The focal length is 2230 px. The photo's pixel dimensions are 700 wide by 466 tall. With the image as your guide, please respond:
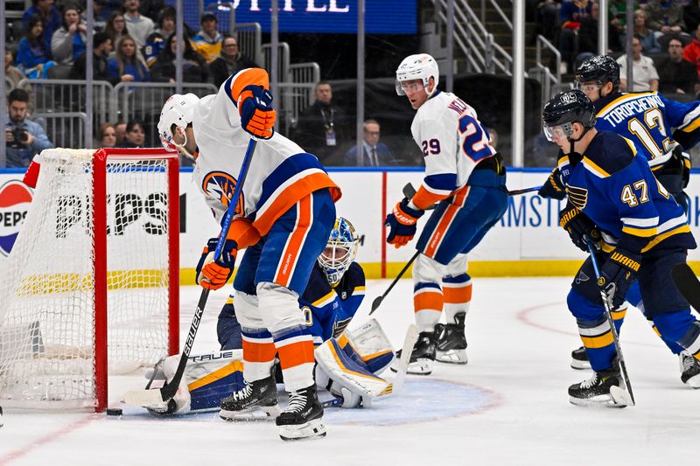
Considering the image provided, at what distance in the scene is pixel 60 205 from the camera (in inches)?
303

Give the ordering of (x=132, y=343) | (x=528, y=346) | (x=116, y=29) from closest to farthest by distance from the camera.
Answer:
(x=132, y=343) < (x=528, y=346) < (x=116, y=29)

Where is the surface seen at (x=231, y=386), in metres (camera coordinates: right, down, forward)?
(-0.38, 0.50, 7.23)

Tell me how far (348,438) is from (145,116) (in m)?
8.82

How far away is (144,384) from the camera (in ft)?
26.6

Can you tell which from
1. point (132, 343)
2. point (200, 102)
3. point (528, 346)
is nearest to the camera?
point (200, 102)

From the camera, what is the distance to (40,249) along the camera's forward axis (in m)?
7.48

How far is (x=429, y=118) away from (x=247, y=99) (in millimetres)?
2811

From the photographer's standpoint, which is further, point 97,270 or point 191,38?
point 191,38

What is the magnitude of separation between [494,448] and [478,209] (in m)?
3.00

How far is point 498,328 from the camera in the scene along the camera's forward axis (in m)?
11.1

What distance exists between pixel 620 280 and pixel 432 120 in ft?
6.98

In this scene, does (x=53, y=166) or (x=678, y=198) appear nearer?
(x=53, y=166)

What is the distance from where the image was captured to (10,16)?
48.6 ft

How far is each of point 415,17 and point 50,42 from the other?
3.52 metres

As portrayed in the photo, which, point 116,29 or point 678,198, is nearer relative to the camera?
point 678,198

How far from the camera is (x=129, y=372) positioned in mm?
8453

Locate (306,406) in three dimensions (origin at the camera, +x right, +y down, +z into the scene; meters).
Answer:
(-0.12, 0.48, 6.23)

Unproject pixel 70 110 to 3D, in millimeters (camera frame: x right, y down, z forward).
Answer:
(-1811, -793, 14430)

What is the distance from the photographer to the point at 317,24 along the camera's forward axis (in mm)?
16875

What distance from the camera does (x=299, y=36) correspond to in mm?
16766

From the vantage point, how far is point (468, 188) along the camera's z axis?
9109 mm

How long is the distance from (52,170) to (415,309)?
7.20ft
